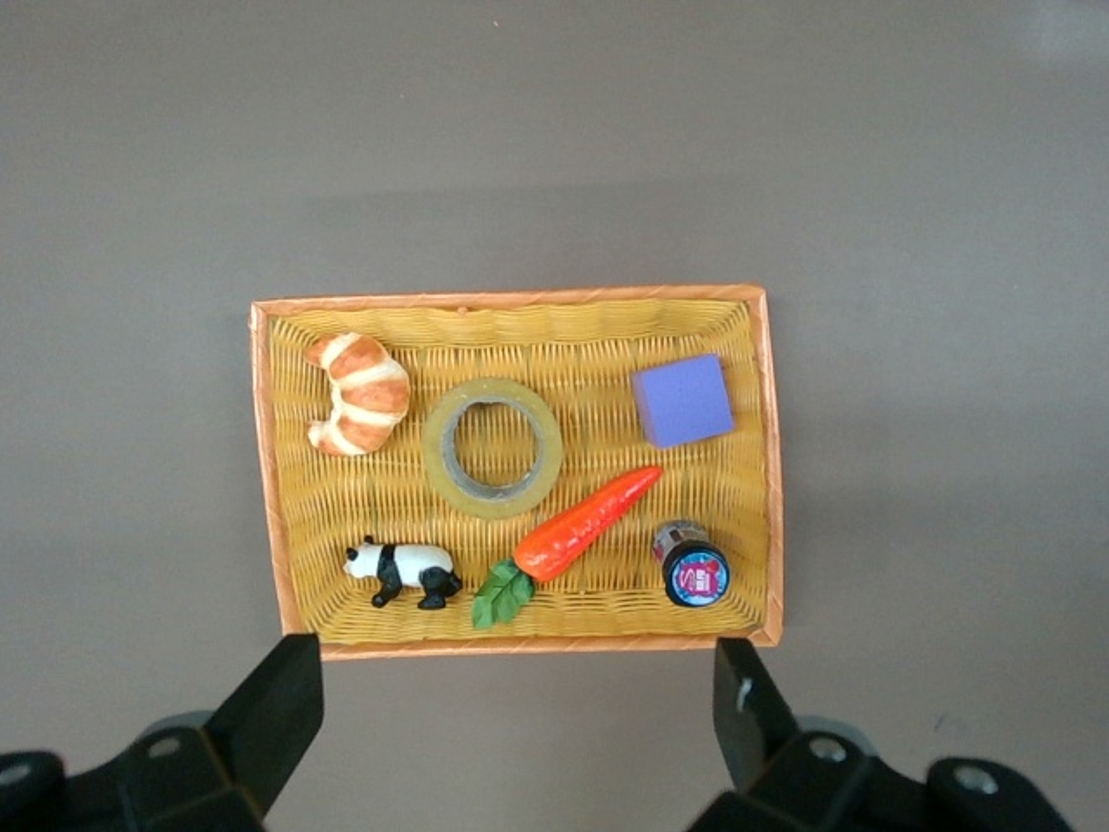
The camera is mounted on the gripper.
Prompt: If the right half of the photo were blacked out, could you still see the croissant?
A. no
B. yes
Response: B.

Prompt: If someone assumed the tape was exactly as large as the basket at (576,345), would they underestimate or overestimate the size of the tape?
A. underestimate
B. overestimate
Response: B.

